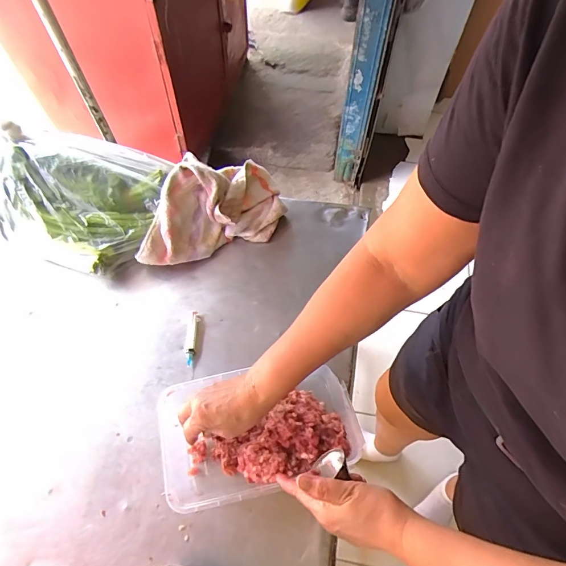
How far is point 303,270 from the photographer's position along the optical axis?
0.71m

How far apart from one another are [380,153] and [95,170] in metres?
1.50

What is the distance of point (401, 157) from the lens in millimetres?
1902

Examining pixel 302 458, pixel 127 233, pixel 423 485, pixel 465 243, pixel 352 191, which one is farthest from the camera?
pixel 352 191

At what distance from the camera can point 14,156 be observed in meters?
0.64

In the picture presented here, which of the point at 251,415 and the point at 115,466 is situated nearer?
the point at 251,415

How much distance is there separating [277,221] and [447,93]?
1.34 meters

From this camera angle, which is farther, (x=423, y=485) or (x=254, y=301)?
(x=423, y=485)

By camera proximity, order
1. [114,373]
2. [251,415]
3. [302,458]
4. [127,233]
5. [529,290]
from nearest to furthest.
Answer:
[529,290] → [251,415] → [302,458] → [114,373] → [127,233]

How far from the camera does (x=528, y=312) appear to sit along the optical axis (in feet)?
0.72

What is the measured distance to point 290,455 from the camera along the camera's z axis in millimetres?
504

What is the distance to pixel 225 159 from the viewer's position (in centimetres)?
167.0

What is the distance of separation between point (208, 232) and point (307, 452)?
41.1cm

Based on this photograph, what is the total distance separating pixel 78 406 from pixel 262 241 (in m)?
0.41

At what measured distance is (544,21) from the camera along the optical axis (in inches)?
6.86

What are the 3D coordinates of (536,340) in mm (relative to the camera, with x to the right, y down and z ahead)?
(148, 34, 218)

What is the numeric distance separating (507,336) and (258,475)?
1.228ft

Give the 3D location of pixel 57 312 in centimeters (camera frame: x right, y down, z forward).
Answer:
(-38.1, 5.0, 63.0)

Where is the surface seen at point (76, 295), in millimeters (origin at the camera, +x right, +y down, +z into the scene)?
(-353, 21, 637)

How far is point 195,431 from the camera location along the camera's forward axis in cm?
45.4

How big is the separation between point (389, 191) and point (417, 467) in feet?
3.53

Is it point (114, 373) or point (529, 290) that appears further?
point (114, 373)

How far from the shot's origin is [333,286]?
0.41 meters
